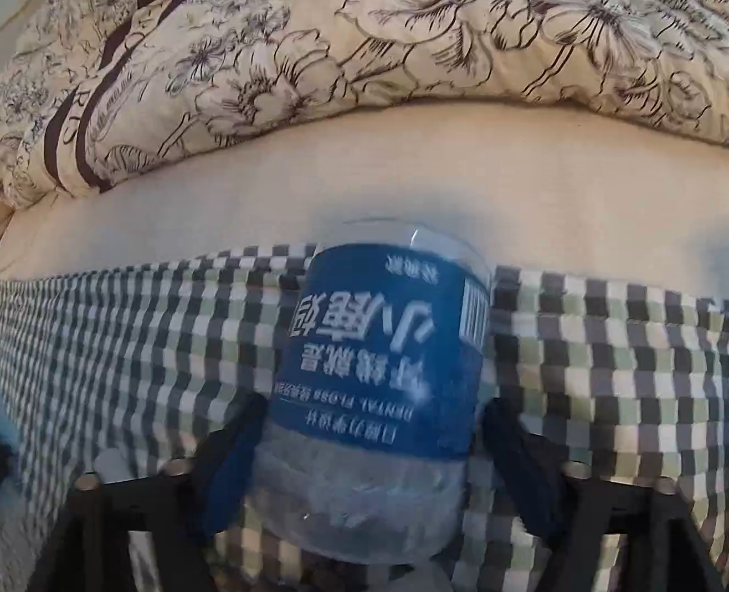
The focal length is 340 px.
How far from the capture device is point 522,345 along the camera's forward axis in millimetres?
109

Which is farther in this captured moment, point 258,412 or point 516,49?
point 516,49

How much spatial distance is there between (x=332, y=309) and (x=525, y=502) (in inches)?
2.67

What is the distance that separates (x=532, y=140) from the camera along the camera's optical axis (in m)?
0.160

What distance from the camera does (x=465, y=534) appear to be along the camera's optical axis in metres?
0.091

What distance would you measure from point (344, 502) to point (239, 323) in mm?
103

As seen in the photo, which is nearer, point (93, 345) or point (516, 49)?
point (516, 49)

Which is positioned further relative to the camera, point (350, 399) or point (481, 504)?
point (481, 504)

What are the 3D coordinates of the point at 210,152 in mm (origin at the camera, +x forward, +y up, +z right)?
(230, 112, -120)

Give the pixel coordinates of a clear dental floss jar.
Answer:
[384,380]

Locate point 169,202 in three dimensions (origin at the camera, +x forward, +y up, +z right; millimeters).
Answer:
(218, 70, -144)

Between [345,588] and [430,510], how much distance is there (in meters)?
0.067

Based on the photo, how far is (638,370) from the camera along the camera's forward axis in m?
0.089

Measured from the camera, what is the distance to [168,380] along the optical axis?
0.145 meters

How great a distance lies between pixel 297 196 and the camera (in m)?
0.181

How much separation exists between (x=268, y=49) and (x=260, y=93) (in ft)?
0.097

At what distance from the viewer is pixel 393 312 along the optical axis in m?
0.075

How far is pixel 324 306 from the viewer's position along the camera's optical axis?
81 millimetres
